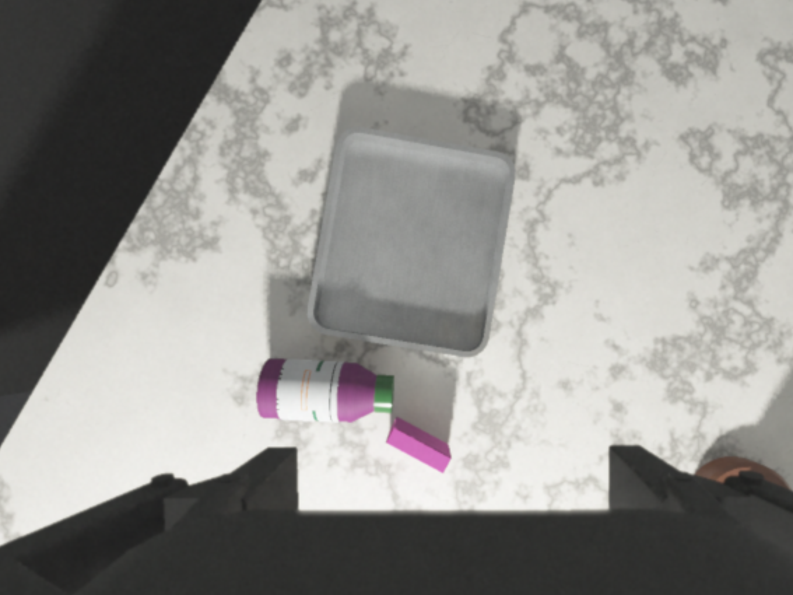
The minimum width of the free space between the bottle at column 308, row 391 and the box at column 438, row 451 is 8 millimeters.
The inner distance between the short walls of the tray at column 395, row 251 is 160 millimeters.
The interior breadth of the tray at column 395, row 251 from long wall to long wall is 138 millimeters.
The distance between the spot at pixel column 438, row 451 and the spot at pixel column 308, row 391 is 107 millimeters.
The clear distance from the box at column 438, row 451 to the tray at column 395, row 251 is 59 millimeters.
